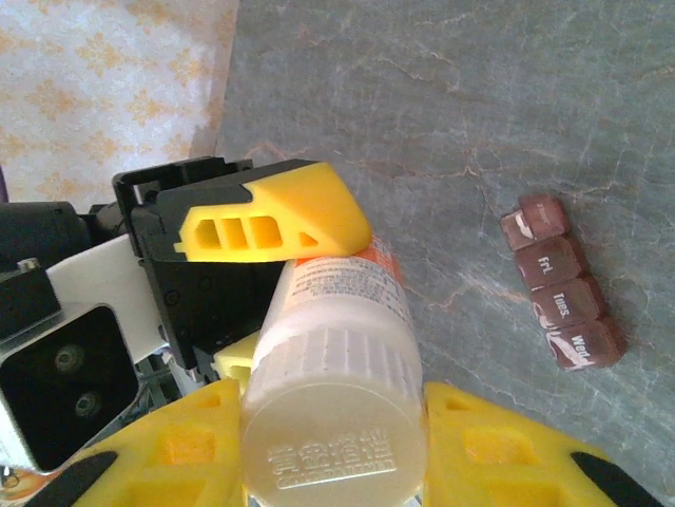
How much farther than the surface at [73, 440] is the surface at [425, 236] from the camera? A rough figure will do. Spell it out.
Two hundred fifty millimetres

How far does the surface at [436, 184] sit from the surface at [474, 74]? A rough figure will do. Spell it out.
Ninety-two millimetres

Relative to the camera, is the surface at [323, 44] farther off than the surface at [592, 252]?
Yes

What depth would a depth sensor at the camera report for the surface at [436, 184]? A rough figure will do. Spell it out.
Three hundred sixty-two millimetres

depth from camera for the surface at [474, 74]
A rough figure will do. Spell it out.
Three hundred nineteen millimetres

